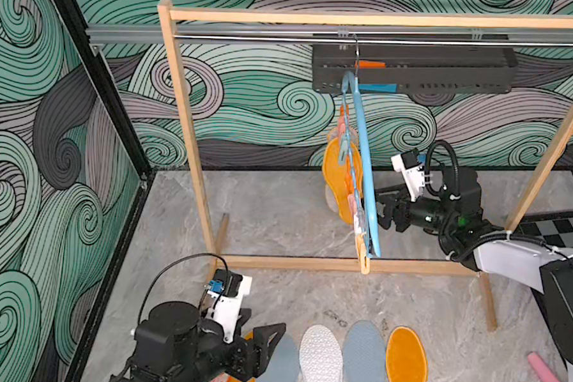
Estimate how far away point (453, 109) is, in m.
1.147
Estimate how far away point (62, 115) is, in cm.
93.4
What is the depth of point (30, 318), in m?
0.833
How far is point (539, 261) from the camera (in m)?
0.604
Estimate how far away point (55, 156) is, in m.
0.912
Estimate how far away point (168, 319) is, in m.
0.531
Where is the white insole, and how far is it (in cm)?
(321, 360), 89.7 cm
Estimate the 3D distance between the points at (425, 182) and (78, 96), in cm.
75.2
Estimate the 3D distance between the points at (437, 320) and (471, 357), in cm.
9.6
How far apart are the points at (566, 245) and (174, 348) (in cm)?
85.2
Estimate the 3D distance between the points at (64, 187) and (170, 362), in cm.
59.0
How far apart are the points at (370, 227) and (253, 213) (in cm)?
62.9
